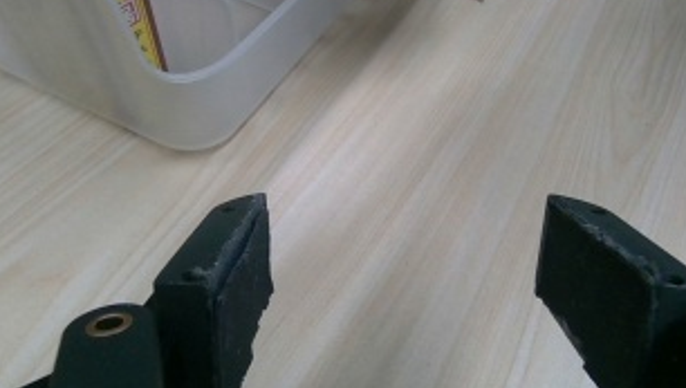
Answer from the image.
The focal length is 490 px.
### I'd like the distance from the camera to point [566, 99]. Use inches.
About 10.0 inches

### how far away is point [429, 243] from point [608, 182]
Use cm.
About 9.6 centimetres

